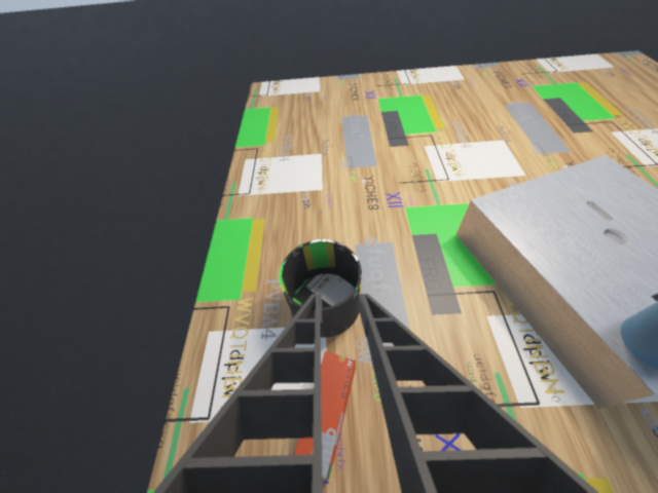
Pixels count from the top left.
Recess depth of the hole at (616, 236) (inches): 0.2 in
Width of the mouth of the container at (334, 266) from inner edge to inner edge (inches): 3.0 in
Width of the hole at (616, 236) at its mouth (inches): 0.8 in
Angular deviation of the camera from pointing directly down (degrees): 37 degrees
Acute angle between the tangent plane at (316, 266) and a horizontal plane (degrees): 90 degrees
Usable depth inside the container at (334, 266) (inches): 2.6 in
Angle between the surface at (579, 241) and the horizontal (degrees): 0 degrees
